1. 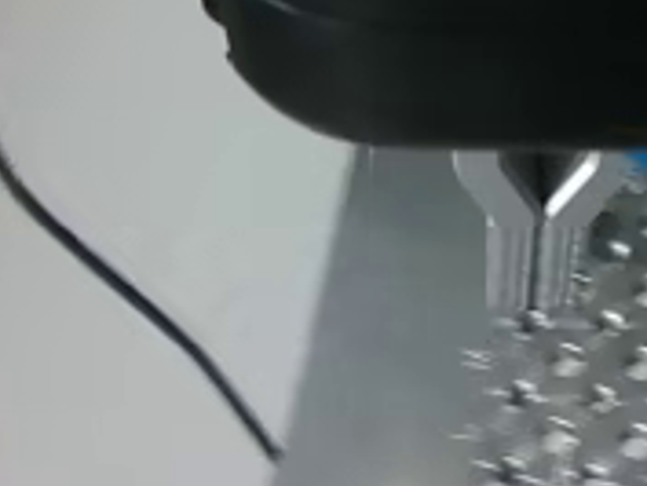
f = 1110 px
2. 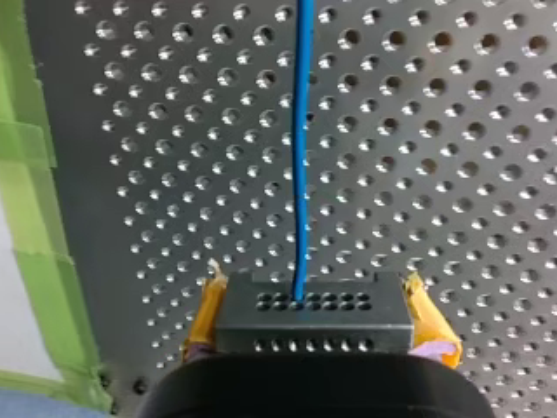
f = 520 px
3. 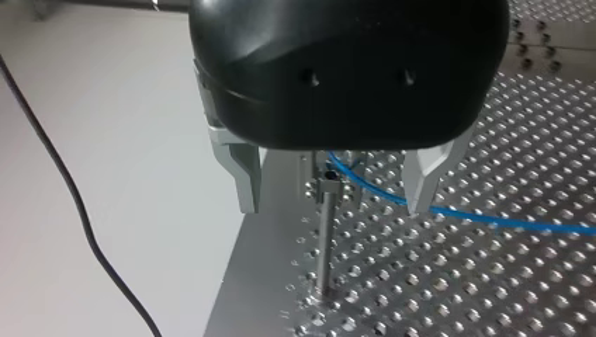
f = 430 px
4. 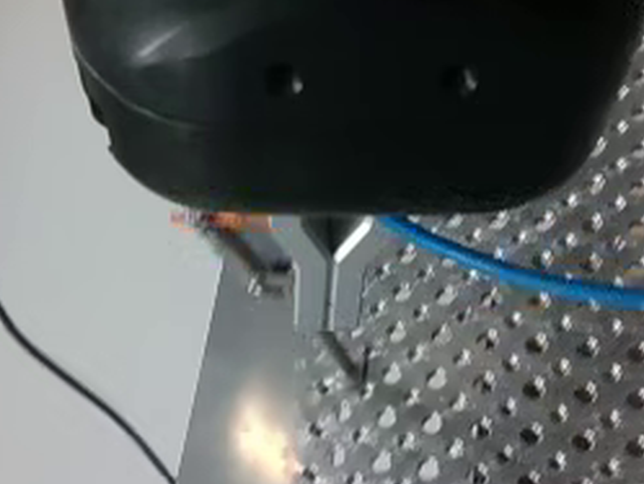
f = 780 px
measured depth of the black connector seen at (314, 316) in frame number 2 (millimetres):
111
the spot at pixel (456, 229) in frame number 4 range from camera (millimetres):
378
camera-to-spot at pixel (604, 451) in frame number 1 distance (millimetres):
261
